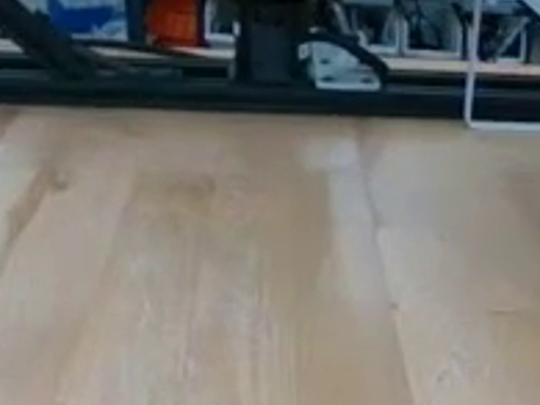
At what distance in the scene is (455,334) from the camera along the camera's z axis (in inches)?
16.35

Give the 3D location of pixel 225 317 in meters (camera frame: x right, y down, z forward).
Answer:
(-0.019, 0.054, 0.435)

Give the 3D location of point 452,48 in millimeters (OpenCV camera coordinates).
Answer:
(465, -391, 2279)

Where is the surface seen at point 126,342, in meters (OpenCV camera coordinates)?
(-0.060, 0.062, 0.416)

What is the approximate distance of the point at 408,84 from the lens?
72.7cm

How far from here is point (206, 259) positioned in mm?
491

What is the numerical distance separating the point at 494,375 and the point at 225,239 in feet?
0.61

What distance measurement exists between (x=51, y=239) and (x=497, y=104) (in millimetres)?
358

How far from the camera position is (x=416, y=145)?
66.3cm

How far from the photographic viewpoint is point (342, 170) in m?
0.61

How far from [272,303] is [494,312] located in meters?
0.11

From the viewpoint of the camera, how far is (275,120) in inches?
27.72

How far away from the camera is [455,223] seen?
53.1 cm

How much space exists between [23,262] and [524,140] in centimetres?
37.1

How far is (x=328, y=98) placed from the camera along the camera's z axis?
711 millimetres

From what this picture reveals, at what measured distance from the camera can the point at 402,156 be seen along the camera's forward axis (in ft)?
2.09
